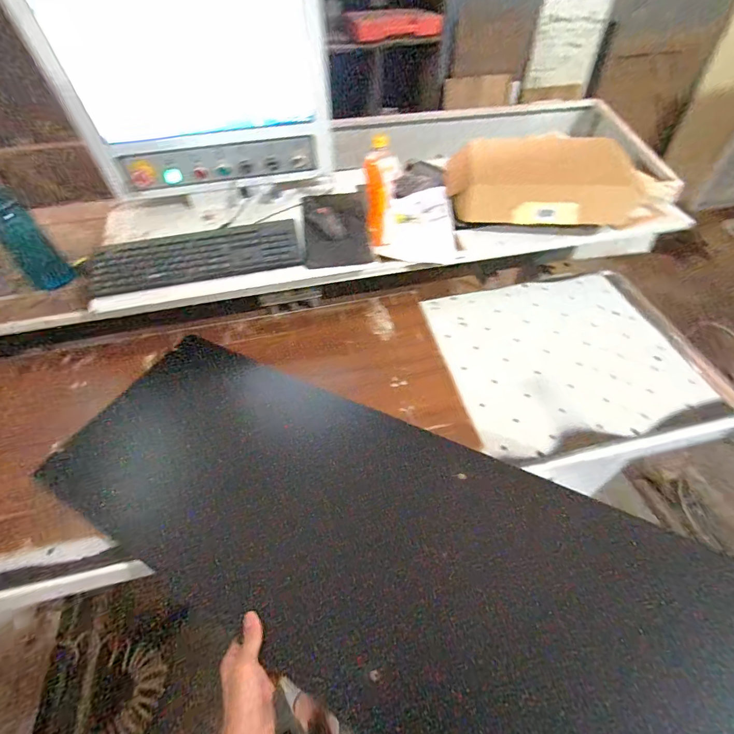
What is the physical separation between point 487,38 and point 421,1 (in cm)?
52.0

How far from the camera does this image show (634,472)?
1669 mm

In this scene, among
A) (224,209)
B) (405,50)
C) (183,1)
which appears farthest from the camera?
(405,50)

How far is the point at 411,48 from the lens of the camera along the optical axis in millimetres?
1849

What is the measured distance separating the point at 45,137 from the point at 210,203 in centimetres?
107.3

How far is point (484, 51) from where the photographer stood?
2.06 meters

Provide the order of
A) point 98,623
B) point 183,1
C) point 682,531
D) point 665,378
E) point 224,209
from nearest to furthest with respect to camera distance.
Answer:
point 183,1, point 665,378, point 224,209, point 98,623, point 682,531

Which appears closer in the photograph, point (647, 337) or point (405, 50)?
point (647, 337)

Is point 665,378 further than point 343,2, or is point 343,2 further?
point 343,2

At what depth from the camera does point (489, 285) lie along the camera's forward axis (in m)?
1.37

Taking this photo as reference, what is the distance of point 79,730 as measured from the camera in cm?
115.8

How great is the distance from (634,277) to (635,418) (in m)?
2.08

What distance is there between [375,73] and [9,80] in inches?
56.01

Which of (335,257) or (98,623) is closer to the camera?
(335,257)

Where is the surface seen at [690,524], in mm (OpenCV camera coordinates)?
(1290, 628, 1568)

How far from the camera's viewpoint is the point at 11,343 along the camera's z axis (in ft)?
3.05

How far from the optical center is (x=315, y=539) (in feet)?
2.18

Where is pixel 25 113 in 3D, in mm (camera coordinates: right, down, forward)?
(-1212, -898, 1392)

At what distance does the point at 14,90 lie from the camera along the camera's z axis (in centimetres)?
135.4

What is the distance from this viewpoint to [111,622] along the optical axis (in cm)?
133.1

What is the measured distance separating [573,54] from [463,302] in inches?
79.73

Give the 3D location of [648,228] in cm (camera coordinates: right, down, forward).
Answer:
(75.5, -37.2, 105.5)

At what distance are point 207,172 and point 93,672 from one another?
1.53 m
